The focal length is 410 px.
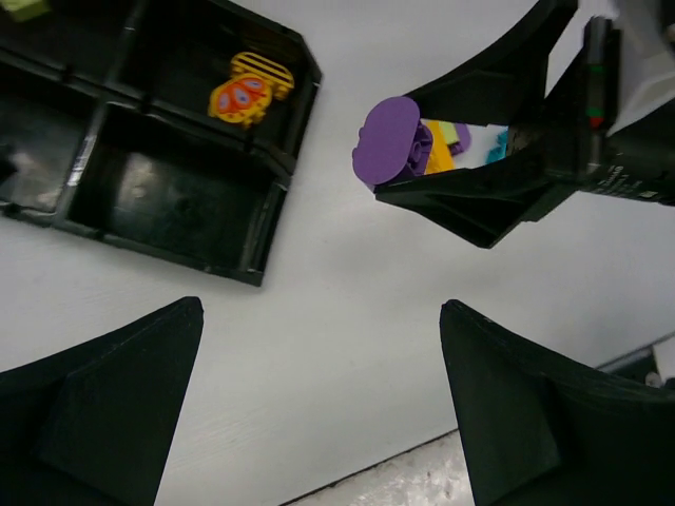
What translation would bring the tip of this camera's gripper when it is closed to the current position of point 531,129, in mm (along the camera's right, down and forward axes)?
(116, -90, 79)

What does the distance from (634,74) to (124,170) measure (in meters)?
0.407

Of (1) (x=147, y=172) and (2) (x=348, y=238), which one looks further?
(2) (x=348, y=238)

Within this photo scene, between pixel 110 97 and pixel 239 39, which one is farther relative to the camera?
pixel 239 39

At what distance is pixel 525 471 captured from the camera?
0.081 meters

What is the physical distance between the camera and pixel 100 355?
0.090m

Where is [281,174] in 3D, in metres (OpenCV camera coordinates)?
(-0.051, -0.084, 0.406)

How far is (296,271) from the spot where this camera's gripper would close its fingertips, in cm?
30.9

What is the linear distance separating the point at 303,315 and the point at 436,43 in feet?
1.261

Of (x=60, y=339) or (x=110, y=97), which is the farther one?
(x=60, y=339)

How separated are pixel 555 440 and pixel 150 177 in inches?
16.65

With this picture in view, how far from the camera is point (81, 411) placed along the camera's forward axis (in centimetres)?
8.0

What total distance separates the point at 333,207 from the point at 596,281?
1.326 ft

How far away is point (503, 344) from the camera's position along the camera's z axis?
99mm

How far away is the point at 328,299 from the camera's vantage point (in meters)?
0.465

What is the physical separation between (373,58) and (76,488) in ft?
1.702

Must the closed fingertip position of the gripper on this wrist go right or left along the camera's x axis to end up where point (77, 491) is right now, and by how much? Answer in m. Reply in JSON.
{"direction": "left", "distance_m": 0.045}

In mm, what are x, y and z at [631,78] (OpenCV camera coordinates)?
(118, -72, 162)

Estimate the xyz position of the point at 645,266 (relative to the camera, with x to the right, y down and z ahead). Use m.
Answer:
(0.474, 0.010, 0.617)

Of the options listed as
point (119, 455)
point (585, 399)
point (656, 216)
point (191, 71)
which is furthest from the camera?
point (656, 216)

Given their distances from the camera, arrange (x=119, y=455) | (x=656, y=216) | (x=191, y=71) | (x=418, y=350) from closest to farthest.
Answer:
1. (x=119, y=455)
2. (x=191, y=71)
3. (x=418, y=350)
4. (x=656, y=216)

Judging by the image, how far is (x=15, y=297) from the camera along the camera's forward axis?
375mm

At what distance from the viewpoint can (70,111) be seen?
38.3 cm

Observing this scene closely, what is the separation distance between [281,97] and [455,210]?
0.915 ft

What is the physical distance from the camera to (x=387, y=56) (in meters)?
0.504

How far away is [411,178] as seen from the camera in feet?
0.805

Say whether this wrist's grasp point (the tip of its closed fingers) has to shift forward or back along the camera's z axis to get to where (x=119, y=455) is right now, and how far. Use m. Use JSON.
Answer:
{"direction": "back", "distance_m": 0.055}
